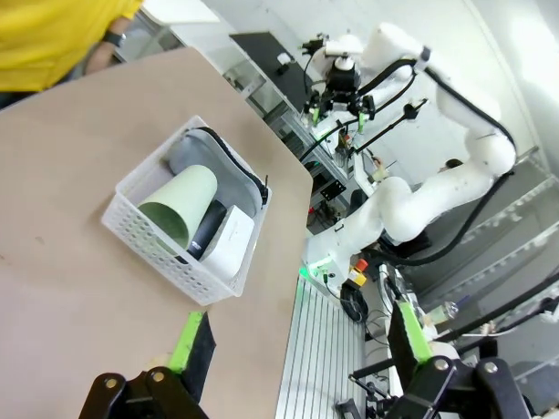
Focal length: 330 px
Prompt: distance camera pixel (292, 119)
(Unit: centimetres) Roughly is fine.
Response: About 170 centimetres.

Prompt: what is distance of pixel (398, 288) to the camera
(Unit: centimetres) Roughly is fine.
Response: About 121 centimetres.

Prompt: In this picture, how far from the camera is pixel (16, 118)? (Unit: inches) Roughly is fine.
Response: About 14 inches.

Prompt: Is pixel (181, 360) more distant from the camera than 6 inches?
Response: No.

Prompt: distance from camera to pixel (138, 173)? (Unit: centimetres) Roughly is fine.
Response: About 41 centimetres.

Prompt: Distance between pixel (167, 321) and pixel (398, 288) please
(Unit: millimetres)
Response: About 1022 millimetres.

